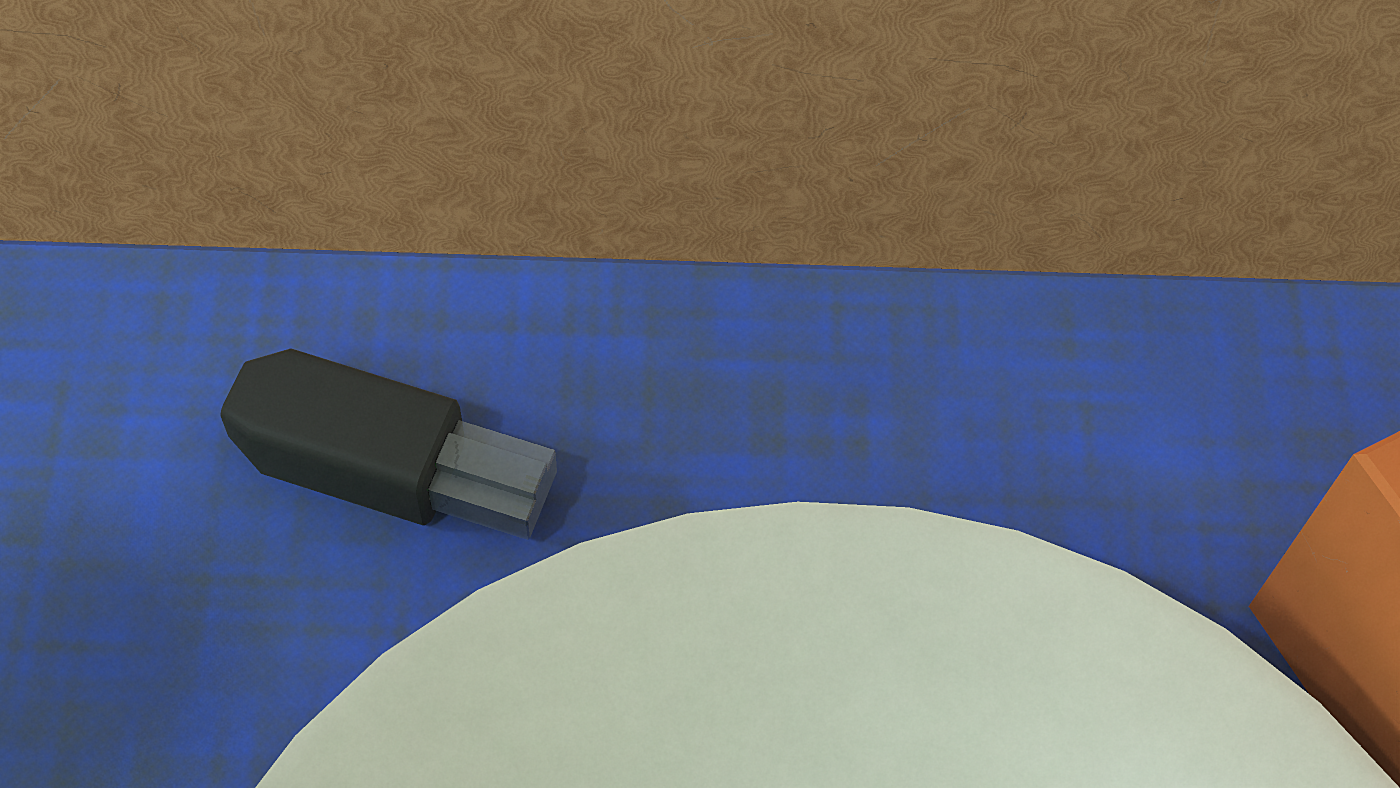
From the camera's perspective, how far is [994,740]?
27.6 cm

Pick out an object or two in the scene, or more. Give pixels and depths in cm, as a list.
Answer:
- plug (382, 444): 28.9 cm

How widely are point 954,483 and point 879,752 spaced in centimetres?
4.6

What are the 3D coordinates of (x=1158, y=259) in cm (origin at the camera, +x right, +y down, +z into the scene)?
(20.4, -6.0, 92.3)

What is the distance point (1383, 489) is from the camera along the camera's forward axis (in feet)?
0.821

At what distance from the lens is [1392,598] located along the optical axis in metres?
0.258

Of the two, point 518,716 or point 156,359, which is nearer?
point 518,716

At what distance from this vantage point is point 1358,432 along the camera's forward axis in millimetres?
310

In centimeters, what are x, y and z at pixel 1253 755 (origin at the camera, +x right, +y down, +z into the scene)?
(7.1, 4.7, 26.7)

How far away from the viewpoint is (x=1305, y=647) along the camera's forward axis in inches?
11.21

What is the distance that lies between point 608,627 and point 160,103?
614 millimetres

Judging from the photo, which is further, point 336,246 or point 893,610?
point 336,246

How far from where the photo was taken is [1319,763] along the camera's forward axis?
0.264 meters

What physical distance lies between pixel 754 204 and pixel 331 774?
64.7 cm

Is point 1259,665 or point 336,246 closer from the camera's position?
point 1259,665

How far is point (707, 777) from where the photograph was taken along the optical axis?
0.275 meters

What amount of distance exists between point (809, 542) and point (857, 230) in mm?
639

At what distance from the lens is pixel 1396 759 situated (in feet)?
0.900
